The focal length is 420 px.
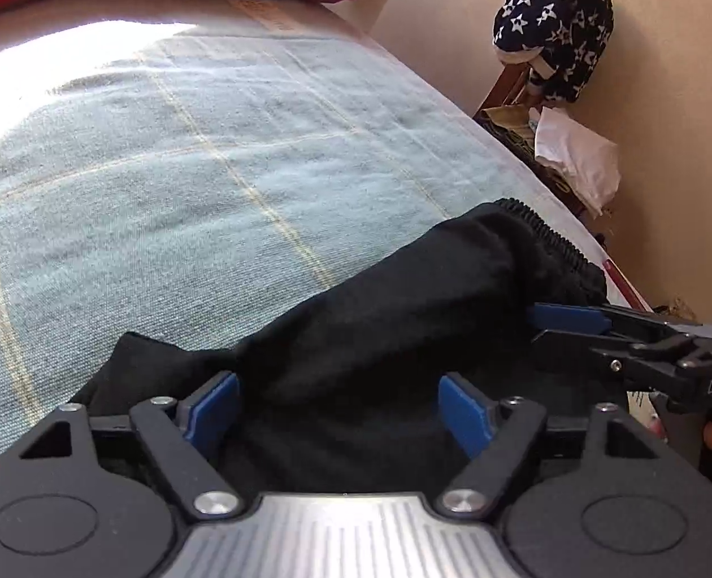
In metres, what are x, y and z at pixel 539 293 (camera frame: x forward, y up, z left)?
(0.270, -0.003, -0.126)

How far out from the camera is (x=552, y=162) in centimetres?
89.1

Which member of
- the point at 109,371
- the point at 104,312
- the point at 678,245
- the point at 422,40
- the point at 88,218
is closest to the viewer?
the point at 109,371

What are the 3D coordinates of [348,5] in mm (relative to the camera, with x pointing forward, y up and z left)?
(1651, 1324, 24)

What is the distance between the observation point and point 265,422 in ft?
0.515

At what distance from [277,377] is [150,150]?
17.0 centimetres

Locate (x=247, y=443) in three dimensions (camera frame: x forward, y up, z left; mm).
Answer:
(149, -59, 41)

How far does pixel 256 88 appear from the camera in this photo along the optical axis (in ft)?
1.107

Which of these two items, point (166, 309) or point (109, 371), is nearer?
point (109, 371)

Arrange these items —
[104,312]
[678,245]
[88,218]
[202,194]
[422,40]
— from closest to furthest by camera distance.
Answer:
1. [104,312]
2. [88,218]
3. [202,194]
4. [678,245]
5. [422,40]

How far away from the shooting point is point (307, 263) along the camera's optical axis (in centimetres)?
22.9

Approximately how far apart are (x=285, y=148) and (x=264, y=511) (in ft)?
0.925

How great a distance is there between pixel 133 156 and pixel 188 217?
0.208 feet

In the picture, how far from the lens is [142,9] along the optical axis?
35.2cm

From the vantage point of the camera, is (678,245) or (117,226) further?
(678,245)

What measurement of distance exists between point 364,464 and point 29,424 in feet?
0.446

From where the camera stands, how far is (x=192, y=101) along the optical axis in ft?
0.920

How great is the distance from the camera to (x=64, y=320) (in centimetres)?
14.8

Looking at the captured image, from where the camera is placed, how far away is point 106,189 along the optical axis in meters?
0.199

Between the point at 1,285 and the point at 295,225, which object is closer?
the point at 1,285

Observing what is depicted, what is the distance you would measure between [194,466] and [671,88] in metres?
1.501

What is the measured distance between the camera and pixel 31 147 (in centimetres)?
19.0

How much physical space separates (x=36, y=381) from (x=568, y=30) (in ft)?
3.945
